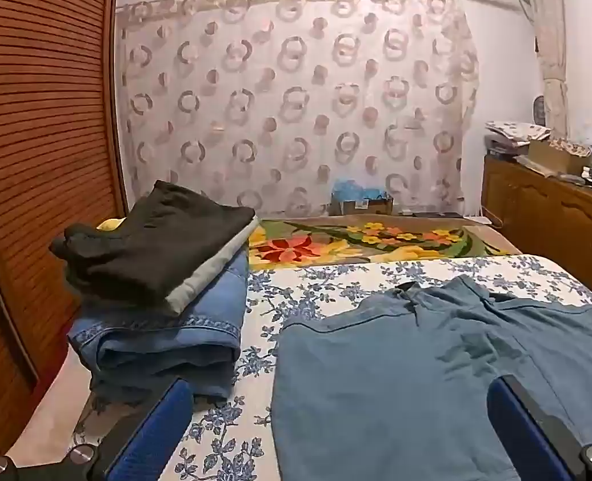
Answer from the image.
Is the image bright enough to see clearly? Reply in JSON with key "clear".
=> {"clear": true}
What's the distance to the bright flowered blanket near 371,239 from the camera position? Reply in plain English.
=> Roughly 1.30 metres.
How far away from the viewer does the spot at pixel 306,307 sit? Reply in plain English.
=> The spot at pixel 306,307 sits about 0.42 metres away.
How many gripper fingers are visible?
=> Two fingers
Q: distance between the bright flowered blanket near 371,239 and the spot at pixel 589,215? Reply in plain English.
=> ~1.03 metres
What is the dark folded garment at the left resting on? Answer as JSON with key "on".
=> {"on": "a stack of folded clothes, including blue denim"}
